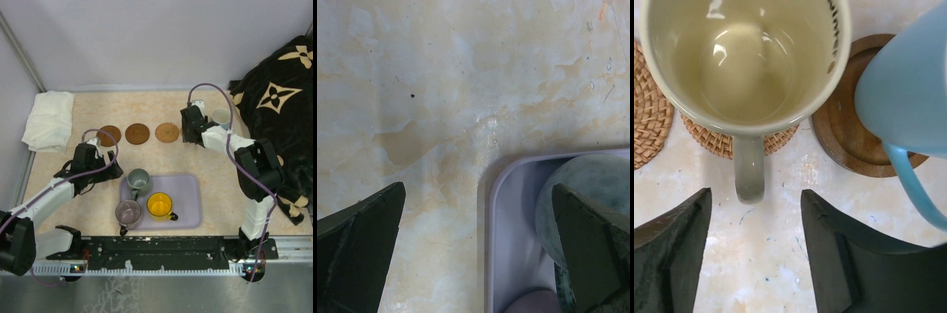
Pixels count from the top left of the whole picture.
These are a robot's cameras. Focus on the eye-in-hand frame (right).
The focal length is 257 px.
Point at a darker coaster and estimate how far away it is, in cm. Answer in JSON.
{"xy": [841, 140], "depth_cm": 19.7}
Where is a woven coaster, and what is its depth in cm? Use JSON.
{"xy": [717, 140], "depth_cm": 19.6}
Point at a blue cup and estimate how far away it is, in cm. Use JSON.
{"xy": [916, 85], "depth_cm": 11.1}
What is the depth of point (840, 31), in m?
0.101
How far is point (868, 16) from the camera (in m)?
0.199
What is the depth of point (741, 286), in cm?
21.3
